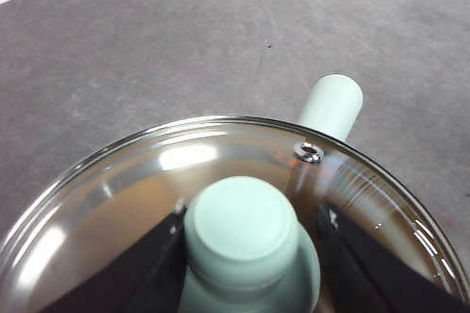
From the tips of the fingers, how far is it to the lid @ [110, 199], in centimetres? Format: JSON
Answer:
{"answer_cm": 5.8}
